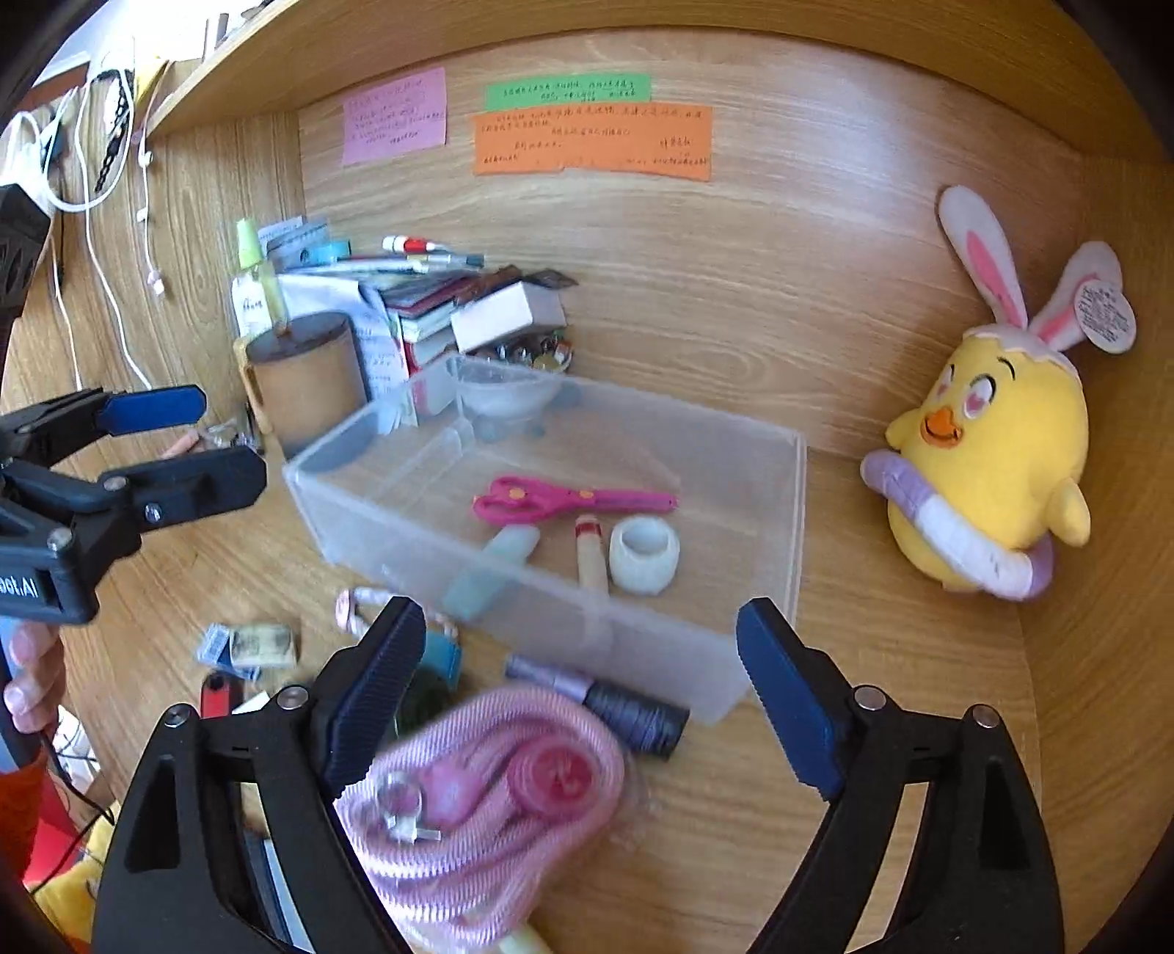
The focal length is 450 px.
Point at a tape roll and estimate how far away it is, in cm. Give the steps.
Position in the image: (646, 548)
Opposite edges: (644, 515), (644, 595)
Span in the image = 595 - 515 = 80 px
Physical span ~ 4.5 cm
Distance = focal length * physical span / span in the image = 450 * 4.5 / 80 = 25.3 cm
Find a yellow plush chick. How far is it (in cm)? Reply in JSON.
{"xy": [943, 494], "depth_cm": 19.7}
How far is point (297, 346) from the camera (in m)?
0.267
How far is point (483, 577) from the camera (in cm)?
18.3
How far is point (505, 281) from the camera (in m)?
0.332
